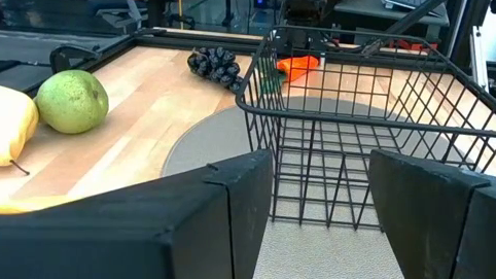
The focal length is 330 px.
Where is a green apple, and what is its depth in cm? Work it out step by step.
Position in the image: (71, 100)
Edge pixels: (62, 72), (83, 132)
Size in pixels = sqrt((83 - 62)**2 + (132 - 72)**2) = 64 px
Physical size ~ 7.9 cm
Depth = focal length * physical size / size in pixels = 330 * 7.9 / 64 = 40.7 cm
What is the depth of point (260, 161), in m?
0.092
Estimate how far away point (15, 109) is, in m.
0.369
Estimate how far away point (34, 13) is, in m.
3.299
